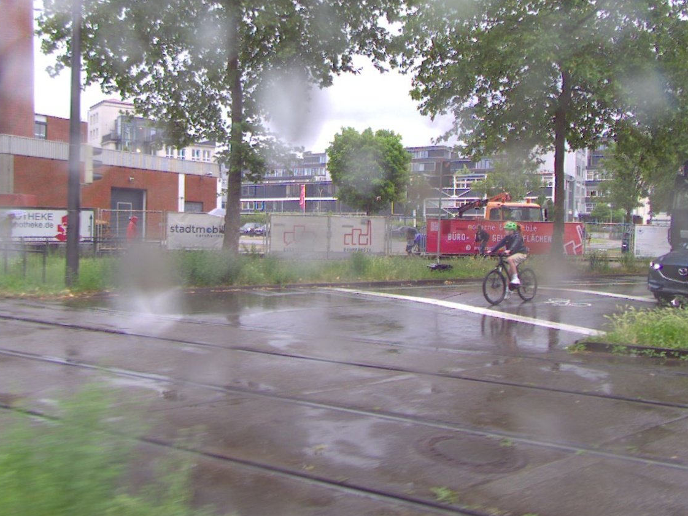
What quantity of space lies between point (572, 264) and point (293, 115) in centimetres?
1089

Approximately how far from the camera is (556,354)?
7.91m

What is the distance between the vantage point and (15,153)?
25812 mm

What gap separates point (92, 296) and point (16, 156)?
17248 mm

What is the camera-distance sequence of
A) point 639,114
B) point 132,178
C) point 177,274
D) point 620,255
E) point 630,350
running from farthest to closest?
point 132,178
point 620,255
point 639,114
point 177,274
point 630,350

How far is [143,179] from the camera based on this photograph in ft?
107

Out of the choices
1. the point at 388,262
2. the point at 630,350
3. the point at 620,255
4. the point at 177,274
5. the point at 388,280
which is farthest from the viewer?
the point at 620,255

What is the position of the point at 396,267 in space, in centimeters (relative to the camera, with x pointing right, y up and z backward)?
(151, -25, -1829)

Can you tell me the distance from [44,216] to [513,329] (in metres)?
17.7

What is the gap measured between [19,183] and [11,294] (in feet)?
56.2

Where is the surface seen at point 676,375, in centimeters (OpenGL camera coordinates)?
(422, -143, -837)

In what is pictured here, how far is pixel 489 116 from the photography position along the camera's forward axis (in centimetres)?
2349

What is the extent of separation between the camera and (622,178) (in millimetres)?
45371

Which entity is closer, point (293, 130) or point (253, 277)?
point (253, 277)

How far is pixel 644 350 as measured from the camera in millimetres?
8187

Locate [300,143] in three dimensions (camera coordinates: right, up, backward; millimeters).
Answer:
(-1250, 3099, -16958)

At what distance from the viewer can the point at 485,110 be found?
23.1 m

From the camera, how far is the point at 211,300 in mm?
14018

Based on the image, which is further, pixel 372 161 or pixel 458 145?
pixel 372 161

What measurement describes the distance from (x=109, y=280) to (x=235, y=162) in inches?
197

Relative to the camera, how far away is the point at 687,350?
8.13 meters

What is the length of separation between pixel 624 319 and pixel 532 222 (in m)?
20.1

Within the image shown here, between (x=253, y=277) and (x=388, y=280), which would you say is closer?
(x=253, y=277)
